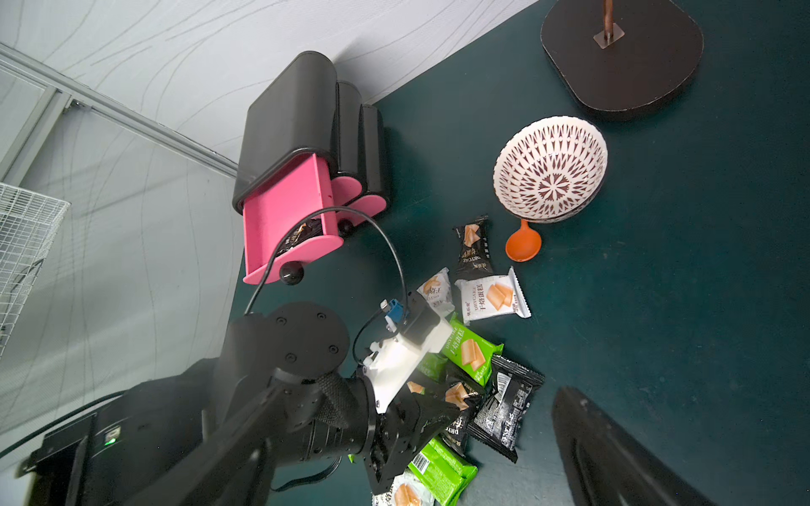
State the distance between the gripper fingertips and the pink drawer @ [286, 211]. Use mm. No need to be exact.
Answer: 400 mm
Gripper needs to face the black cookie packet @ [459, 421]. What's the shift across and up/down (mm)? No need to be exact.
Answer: Right 54 mm; down 222 mm
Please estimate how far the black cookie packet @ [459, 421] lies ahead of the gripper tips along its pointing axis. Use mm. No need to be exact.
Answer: 145 mm
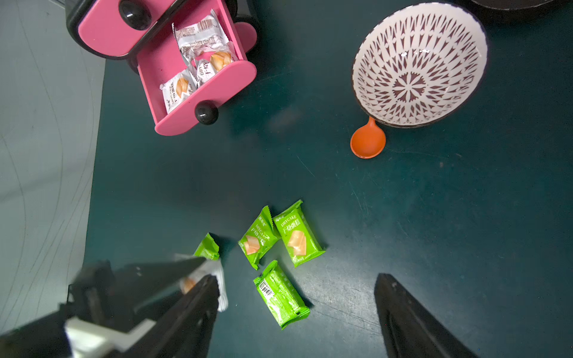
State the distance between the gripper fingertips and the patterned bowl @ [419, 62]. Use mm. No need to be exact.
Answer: 259 mm
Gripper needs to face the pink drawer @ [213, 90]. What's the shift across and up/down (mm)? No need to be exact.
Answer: Left 104 mm; up 63 mm
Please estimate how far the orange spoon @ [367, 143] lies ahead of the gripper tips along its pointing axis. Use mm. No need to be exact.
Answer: 188 mm
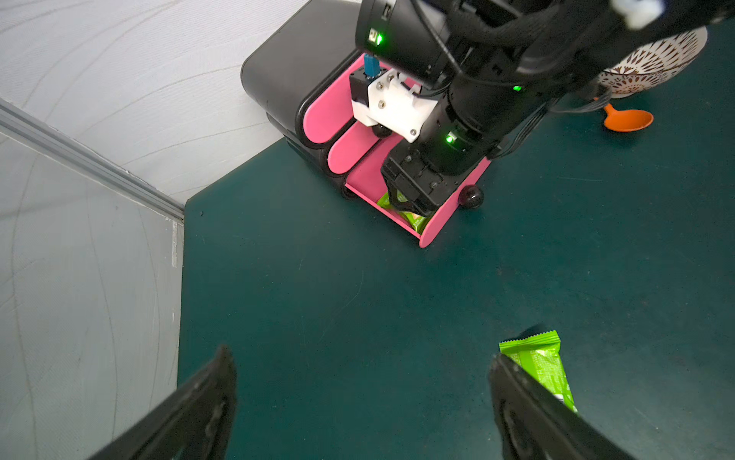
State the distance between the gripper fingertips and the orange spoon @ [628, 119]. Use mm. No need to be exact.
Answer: 433 mm
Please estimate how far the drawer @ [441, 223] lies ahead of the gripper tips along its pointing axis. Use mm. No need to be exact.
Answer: 245 mm
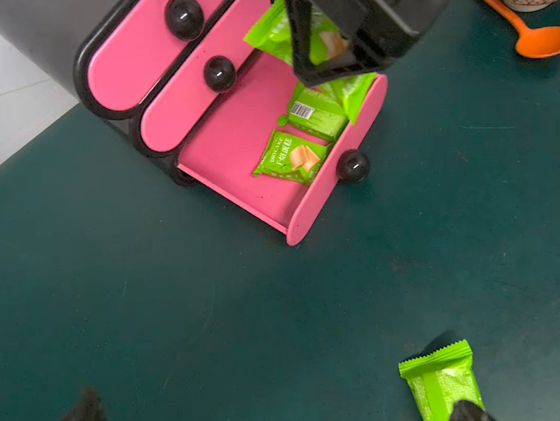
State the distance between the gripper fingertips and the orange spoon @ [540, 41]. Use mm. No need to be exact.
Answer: 390 mm
